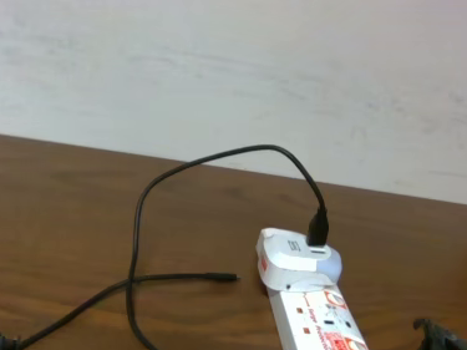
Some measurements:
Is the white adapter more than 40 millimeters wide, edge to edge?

yes

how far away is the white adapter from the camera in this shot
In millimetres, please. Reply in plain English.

About 345 millimeters from the camera.

